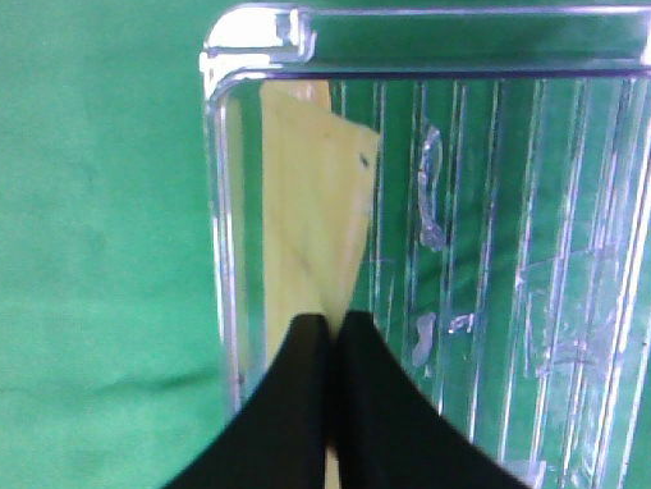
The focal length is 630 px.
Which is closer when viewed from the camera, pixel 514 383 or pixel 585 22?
pixel 585 22

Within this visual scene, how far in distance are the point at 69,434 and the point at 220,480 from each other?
0.572 feet

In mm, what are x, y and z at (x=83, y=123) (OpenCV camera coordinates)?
(-69, -34, 178)

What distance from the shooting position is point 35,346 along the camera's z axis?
0.208 meters

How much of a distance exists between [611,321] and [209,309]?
0.414 ft

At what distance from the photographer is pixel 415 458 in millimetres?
74

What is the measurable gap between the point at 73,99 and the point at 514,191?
129 mm

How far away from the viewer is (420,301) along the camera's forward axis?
199 millimetres

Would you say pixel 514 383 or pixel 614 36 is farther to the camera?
pixel 514 383

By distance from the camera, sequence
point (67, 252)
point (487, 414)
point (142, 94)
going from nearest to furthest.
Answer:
point (142, 94) → point (67, 252) → point (487, 414)

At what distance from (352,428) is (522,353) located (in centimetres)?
13.4

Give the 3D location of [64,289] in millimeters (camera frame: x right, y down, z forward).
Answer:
(-81, 14, 199)

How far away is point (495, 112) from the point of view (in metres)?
0.174

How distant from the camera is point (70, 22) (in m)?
0.167

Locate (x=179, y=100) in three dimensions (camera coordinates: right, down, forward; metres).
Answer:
(-0.041, -0.040, 0.175)

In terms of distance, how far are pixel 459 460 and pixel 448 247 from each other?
0.122 metres

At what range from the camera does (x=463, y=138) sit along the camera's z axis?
178 mm

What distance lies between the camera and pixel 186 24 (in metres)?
0.166

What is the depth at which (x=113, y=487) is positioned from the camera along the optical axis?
9.09 inches

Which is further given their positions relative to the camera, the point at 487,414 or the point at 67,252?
the point at 487,414

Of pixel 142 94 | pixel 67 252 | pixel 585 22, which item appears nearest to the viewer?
pixel 585 22

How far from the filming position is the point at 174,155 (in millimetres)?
181

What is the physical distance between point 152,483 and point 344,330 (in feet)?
0.501
